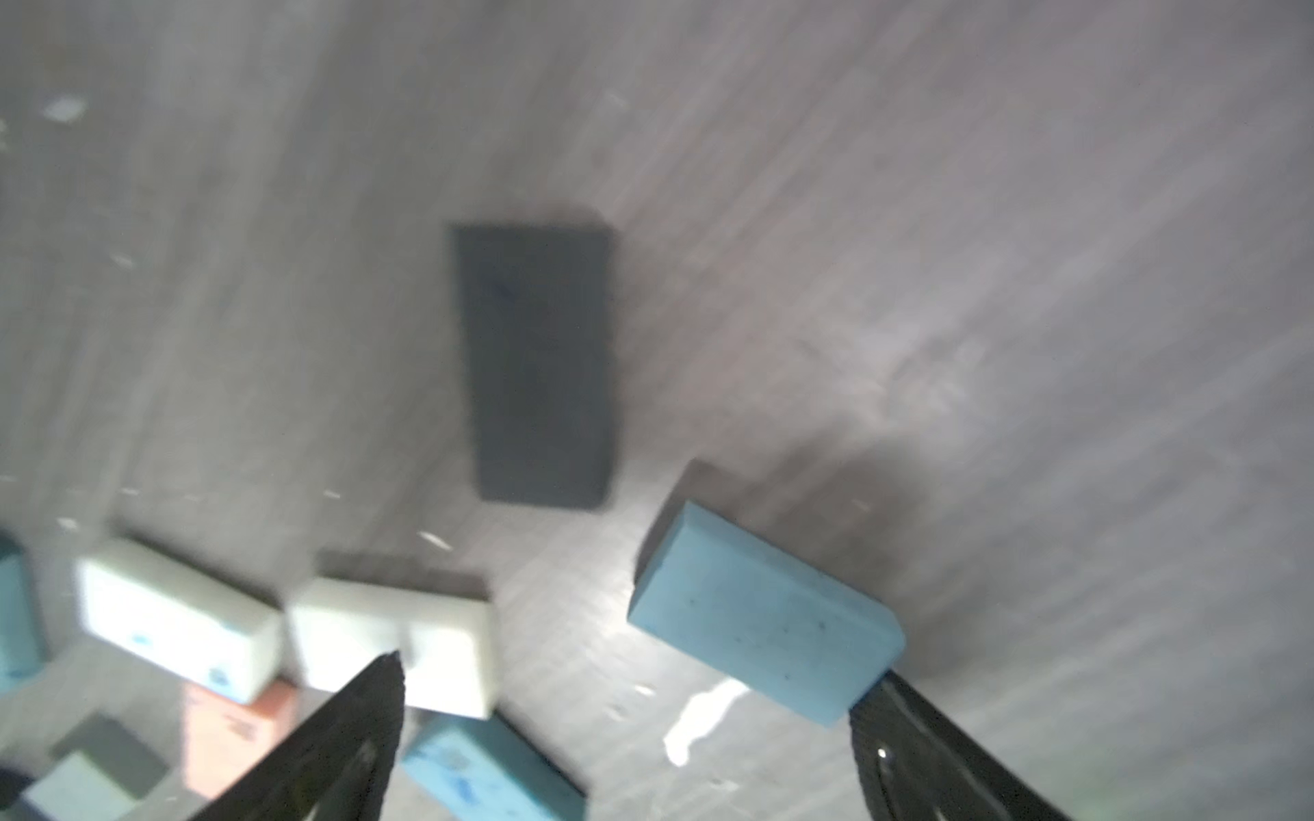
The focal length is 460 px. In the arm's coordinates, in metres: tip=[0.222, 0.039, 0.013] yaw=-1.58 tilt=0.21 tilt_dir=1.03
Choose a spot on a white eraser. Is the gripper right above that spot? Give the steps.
White eraser: pixel (157, 608)
Spot straight below the gripper: (642, 655)
Gap right in the image ≈ -0.119 m
Gap up in the image ≈ -0.001 m
Image right, in the arm's axes = (cos(yaw), sin(yaw)) = (cos(-1.58), sin(-1.58)) = (-0.009, -1.000)
Image up, in the arm's axes = (-sin(yaw), cos(yaw)) = (1.000, -0.009)
Move = gap right * image right + gap up * image up = -0.119 * (-0.009, -1.000) + (-0.001) * (1.000, -0.009) = (0.000, 0.119) m
Goal = tip + move = (0.222, 0.039) + (0.000, 0.119) = (0.222, 0.158) m
Length of the move = sqrt(0.000^2 + 0.119^2) = 0.119 m
Lined up (within 0.02 m)? 0.119 >= 0.02, so no
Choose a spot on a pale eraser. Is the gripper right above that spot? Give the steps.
Pale eraser: pixel (230, 733)
Spot straight below the gripper: (642, 655)
Gap right in the image ≈ -0.111 m
Gap up in the image ≈ -0.038 m
Image right, in the arm's axes = (cos(yaw), sin(yaw)) = (cos(-1.58), sin(-1.58)) = (-0.009, -1.000)
Image up, in the arm's axes = (-sin(yaw), cos(yaw)) = (1.000, -0.009)
Move = gap right * image right + gap up * image up = -0.111 * (-0.009, -1.000) + (-0.038) * (1.000, -0.009) = (-0.037, 0.111) m
Goal = tip + move = (0.222, 0.039) + (-0.037, 0.111) = (0.185, 0.150) m
Length of the move = sqrt((-0.037)^2 + 0.111^2) = 0.117 m
Lined up (within 0.02 m)? 0.117 >= 0.02, so no
